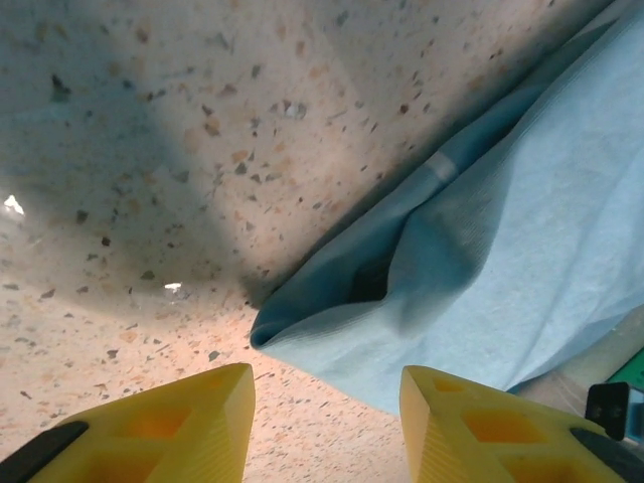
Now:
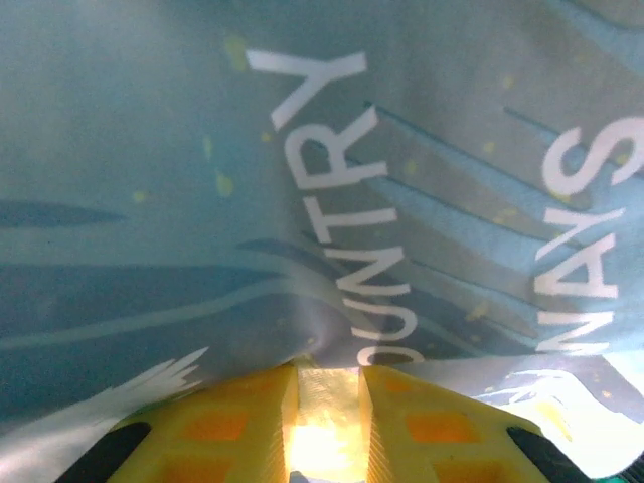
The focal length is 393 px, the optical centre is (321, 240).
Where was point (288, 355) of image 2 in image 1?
moved
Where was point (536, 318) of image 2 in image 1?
out of view
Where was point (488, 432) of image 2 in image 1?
on the gripper
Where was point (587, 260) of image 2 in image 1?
out of view
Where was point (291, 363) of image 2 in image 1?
moved
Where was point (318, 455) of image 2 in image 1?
out of view
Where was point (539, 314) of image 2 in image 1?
out of view
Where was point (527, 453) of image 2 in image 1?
on the gripper
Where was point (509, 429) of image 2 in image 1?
on the gripper
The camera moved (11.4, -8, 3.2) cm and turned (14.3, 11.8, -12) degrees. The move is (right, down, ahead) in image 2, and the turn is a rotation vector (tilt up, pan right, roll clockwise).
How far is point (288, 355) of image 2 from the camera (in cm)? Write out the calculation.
Match in image 1: it moved, so can't triangulate
Depth by eye ~ 8.1 cm
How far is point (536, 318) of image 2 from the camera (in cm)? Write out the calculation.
Match in image 1: out of view, so can't triangulate
Depth by eye ~ 8.2 cm
